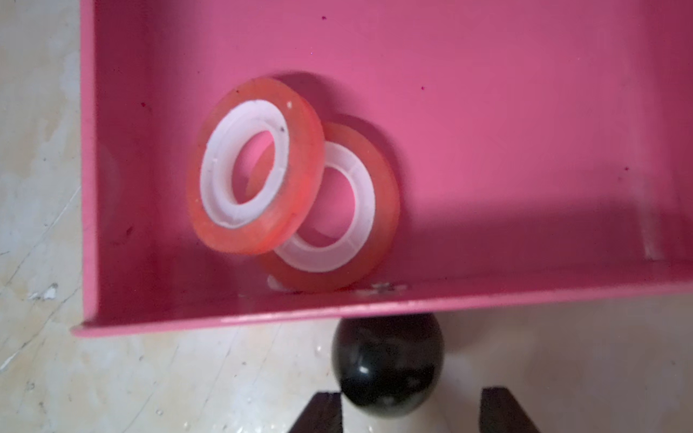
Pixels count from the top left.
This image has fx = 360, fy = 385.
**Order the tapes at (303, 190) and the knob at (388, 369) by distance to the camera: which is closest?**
The knob.

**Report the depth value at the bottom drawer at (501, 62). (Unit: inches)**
4.2 inches, roughly.

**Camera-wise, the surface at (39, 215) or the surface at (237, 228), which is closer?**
The surface at (237, 228) is nearer the lens.

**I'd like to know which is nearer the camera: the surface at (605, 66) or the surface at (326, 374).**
the surface at (605, 66)

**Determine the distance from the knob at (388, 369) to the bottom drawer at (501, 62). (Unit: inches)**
I get 3.6 inches.

